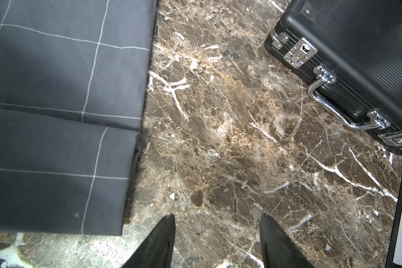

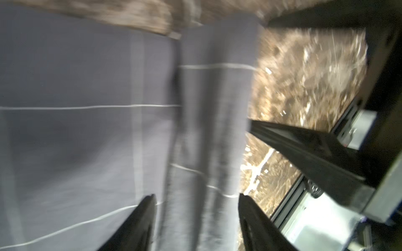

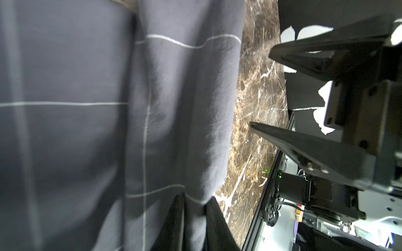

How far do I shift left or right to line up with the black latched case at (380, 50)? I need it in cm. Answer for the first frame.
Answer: Right 23.9 centimeters
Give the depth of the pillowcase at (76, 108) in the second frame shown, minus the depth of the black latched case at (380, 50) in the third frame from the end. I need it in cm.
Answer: -11.4 centimeters
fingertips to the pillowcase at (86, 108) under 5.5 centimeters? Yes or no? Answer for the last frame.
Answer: No
